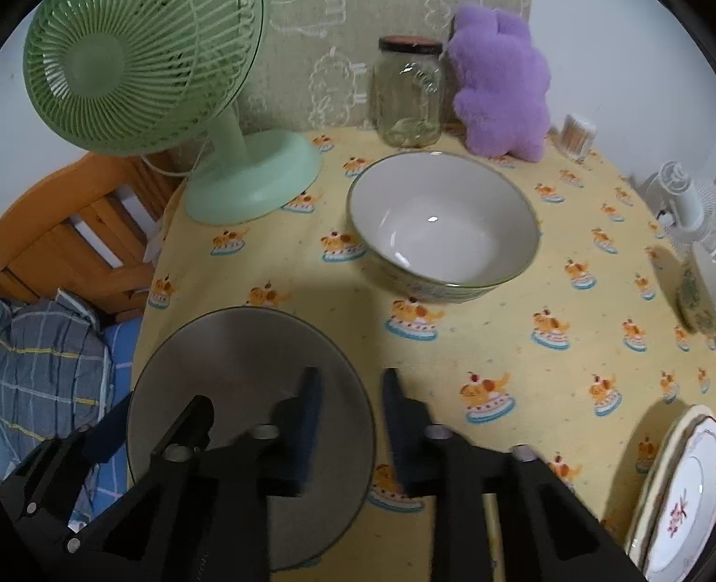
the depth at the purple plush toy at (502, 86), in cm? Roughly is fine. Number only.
24
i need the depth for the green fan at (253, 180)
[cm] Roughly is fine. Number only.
28
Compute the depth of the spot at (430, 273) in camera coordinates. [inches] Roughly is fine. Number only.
8
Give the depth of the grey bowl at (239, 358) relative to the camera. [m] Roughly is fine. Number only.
0.14
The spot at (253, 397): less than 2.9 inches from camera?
Nope.
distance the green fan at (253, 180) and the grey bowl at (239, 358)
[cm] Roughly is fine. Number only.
21
